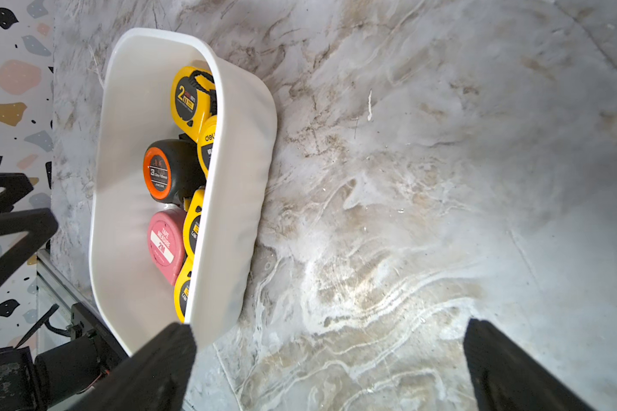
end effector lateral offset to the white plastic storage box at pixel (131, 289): Left 19.7 centimeters.
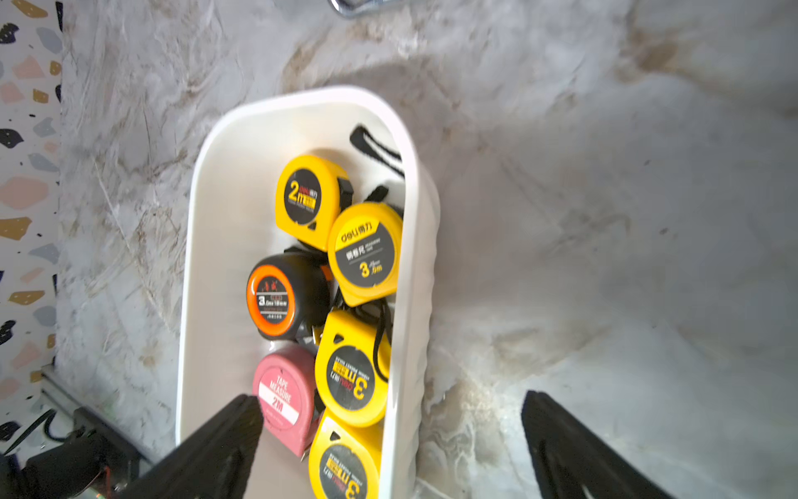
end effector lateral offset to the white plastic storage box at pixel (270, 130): Left 8.0 centimeters.
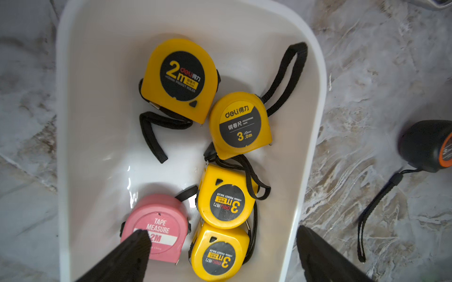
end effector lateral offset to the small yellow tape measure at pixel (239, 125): Right 1.4 centimeters.
